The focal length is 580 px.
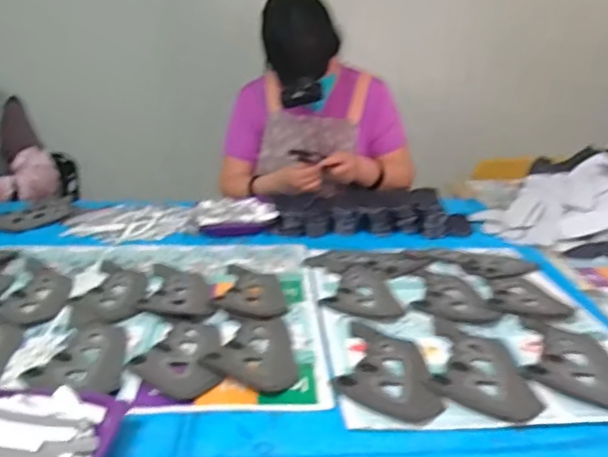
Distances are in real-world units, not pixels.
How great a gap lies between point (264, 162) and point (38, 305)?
2.821ft

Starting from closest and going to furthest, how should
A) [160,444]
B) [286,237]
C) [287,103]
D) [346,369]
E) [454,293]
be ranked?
1. [160,444]
2. [346,369]
3. [454,293]
4. [286,237]
5. [287,103]

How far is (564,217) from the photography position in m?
1.231

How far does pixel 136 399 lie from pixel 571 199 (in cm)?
102.4

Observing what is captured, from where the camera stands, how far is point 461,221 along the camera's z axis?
4.318 feet

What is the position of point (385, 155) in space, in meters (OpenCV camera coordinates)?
(0.221, -0.198, 1.604)

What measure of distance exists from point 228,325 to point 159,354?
0.397ft

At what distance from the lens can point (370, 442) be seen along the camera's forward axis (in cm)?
59.0

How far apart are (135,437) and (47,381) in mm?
156

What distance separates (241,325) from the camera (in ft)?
2.675

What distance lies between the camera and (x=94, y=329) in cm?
78.7

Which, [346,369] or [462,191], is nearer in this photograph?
[346,369]

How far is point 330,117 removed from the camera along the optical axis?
1.597m

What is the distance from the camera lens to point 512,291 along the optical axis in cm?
94.6

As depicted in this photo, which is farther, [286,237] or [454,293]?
[286,237]

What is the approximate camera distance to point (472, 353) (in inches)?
29.61

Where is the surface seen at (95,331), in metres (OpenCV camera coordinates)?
(-0.292, 0.144, 0.782)

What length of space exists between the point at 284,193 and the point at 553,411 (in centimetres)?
92.0

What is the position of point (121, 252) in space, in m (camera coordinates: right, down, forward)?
(-0.355, 0.047, 1.094)

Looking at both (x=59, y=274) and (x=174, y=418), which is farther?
(x=59, y=274)

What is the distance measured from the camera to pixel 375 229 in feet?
3.965

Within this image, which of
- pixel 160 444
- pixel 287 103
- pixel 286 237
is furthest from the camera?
pixel 287 103

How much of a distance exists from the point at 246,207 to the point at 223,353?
52.8cm
